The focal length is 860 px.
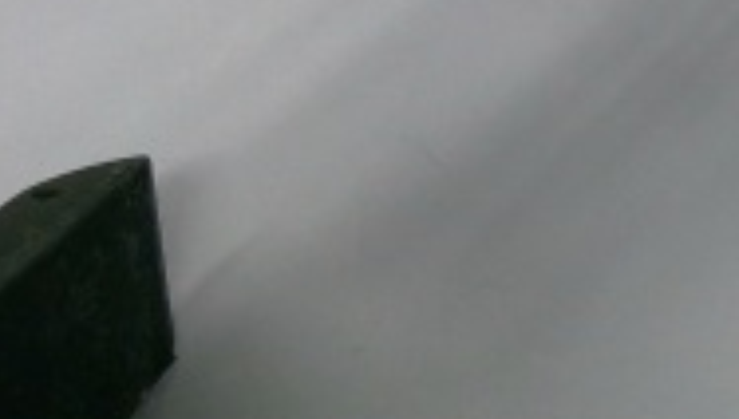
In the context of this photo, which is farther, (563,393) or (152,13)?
(152,13)

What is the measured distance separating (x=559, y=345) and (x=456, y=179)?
1.09 inches

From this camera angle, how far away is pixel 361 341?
10.9 cm

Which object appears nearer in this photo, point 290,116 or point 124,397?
point 124,397

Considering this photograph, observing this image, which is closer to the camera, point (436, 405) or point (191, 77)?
point (436, 405)

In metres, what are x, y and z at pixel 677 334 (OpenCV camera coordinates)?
(0.033, 0.014, 0.090)

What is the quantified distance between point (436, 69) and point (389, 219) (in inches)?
1.13

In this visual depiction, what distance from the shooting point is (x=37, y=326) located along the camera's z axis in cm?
7.1

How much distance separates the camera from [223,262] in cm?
10.9

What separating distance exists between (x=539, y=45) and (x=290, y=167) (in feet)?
0.135

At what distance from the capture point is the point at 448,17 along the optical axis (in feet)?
0.429

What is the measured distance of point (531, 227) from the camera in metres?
0.104

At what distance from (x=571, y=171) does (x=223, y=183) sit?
4.4 cm

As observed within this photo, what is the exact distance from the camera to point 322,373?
0.327 ft

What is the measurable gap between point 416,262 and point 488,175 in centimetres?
1.7

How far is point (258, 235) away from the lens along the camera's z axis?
10.7 cm

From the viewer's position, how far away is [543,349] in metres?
0.102

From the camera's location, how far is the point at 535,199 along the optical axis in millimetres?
103

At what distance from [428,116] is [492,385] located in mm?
45

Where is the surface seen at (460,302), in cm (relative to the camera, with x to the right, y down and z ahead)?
(1.1, 1.1, 10.6)

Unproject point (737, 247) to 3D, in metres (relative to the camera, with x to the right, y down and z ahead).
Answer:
(0.041, 0.004, 0.093)
